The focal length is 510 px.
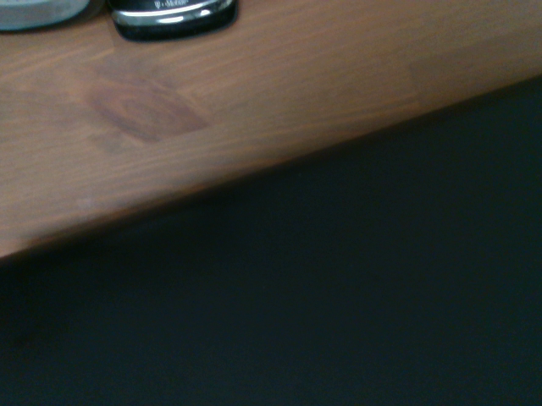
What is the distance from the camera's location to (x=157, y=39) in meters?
0.241

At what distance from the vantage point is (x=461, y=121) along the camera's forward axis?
246mm

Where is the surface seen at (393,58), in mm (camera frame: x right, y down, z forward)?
(60, -72, 253)

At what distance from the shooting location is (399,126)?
0.252 meters

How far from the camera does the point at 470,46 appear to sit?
0.834ft

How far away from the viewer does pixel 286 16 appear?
0.250 meters

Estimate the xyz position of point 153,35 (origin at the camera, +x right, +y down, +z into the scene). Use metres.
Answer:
(-0.054, -0.079, 0.240)

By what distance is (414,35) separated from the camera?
0.829ft

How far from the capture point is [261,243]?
0.235 meters

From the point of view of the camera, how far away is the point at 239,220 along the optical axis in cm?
23.7

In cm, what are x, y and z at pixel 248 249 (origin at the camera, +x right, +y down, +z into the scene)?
(-1.0, 2.1, 23.4)

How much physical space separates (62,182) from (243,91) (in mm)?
98

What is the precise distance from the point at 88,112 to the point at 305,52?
10.9 centimetres

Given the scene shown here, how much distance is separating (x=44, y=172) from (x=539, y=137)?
0.237 metres

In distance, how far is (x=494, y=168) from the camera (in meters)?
0.243

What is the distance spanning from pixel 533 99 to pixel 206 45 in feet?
0.524

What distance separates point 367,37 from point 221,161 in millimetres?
94

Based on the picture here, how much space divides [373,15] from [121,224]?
0.159m
